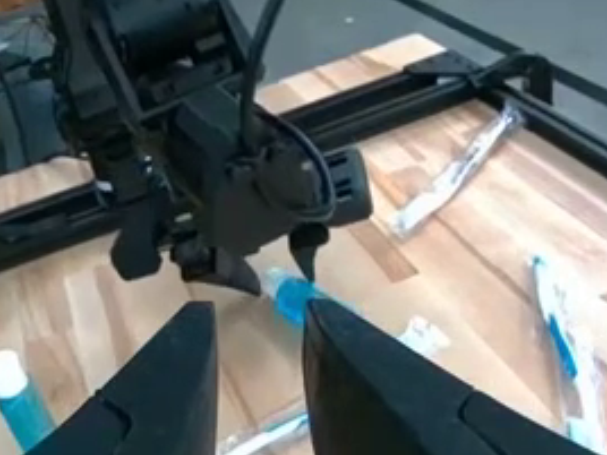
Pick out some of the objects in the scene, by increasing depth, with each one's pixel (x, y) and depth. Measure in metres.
- clear plastic wrapper: [560, 297]; 0.502 m
- clear plastic wrapper: [447, 184]; 0.634 m

